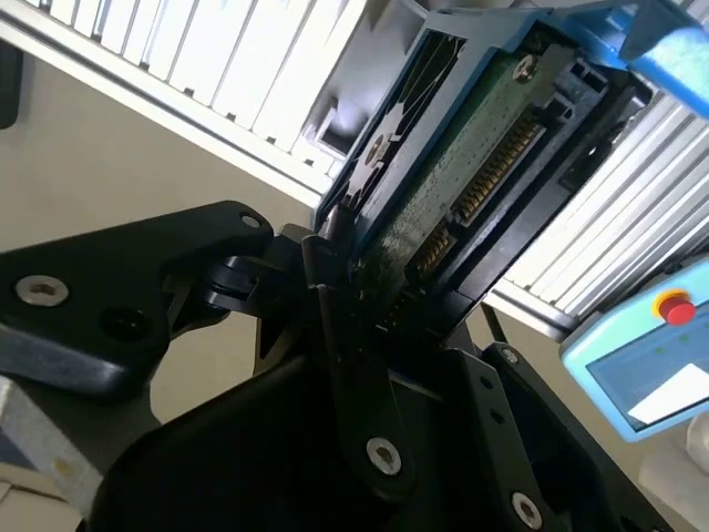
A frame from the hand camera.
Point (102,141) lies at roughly 126.5 cm from the camera.
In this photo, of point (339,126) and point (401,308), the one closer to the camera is point (401,308).
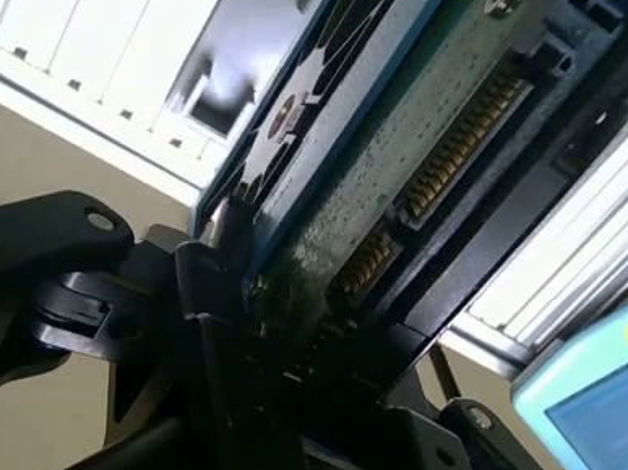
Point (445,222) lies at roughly 10.0 cm from the camera.
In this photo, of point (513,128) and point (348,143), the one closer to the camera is point (513,128).
